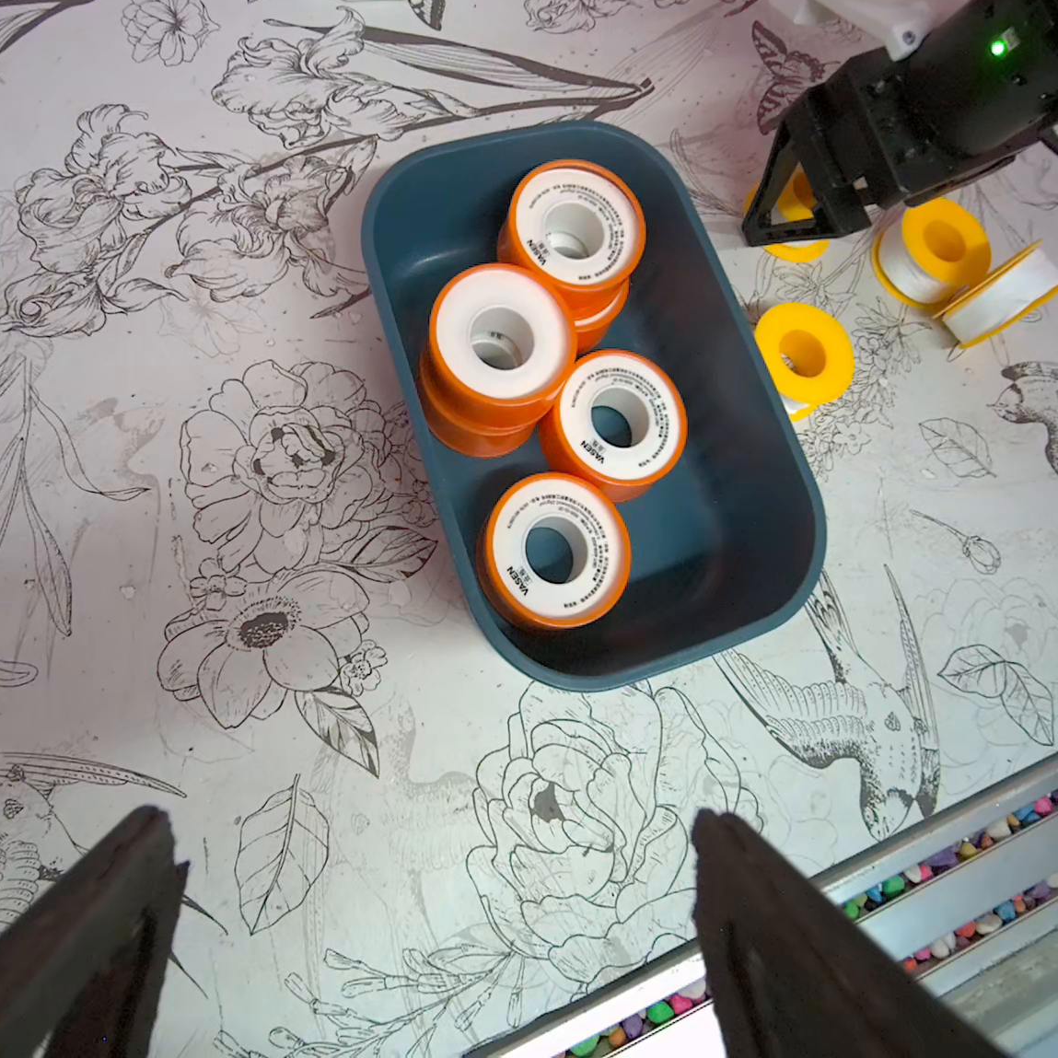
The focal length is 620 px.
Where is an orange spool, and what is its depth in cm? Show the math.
Position in the image: (575, 226)
Opposite edges: (519, 186), (630, 275)
Span in the image = √((630 − 519)² + (275 − 186)²) = 142 px
Real span ≈ 7.0 cm
Depth = focal length × real span / span in the image = 620 × 7.0 / 142 = 30.6 cm
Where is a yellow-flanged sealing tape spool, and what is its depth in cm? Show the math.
Position in the image: (803, 342)
Opposite edges: (785, 304), (830, 401)
Span in the image = √((830 − 785)² + (401 − 304)²) = 107 px
Real span ≈ 5.6 cm
Depth = focal length × real span / span in the image = 620 × 5.6 / 107 = 32.4 cm
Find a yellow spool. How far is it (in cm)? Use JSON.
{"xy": [791, 196], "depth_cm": 34.7}
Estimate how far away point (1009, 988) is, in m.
0.287
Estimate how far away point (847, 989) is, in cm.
6.6
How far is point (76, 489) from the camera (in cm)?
30.5
